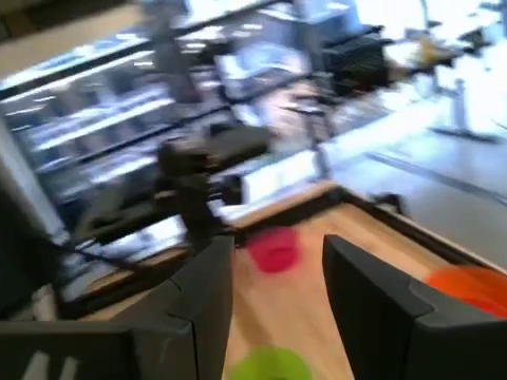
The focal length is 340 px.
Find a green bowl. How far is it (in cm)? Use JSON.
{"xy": [273, 363], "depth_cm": 45.4}
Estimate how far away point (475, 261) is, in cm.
53.0
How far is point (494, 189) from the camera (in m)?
2.282
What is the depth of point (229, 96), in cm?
364.4
